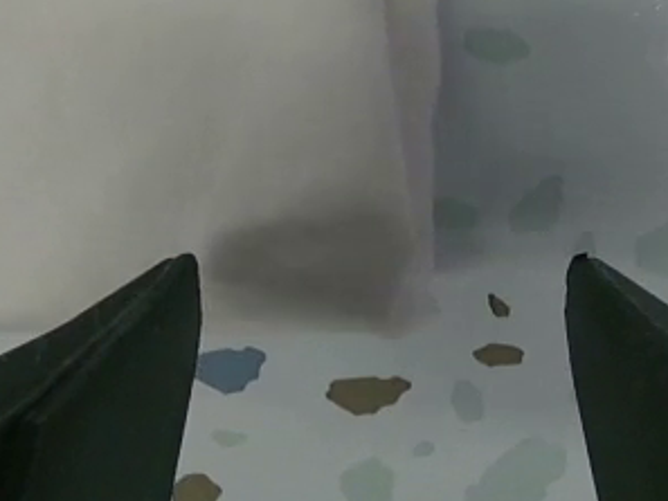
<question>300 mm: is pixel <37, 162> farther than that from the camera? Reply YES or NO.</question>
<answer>NO</answer>
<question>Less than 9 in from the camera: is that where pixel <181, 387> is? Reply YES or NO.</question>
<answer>YES</answer>
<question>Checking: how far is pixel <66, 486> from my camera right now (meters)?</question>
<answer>Close to 0.092 m.</answer>
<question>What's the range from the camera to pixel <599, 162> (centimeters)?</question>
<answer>I'd say 16.4 cm.</answer>
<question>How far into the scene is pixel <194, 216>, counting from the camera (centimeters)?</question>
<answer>Looks like 18.3 cm.</answer>
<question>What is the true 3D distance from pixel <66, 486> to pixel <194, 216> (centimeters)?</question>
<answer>Estimated: 9.6 cm.</answer>
